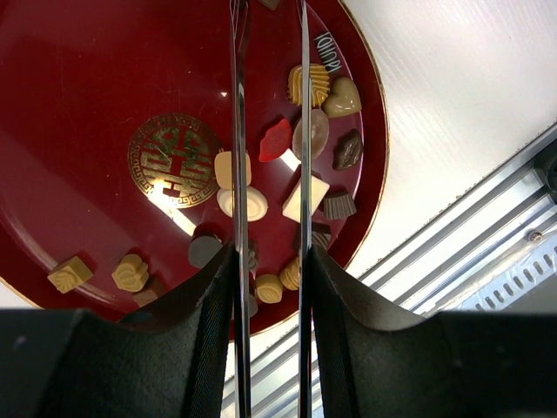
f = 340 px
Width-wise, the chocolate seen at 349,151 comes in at 20 millimetres.
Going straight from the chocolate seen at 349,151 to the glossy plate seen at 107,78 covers 174 millimetres.
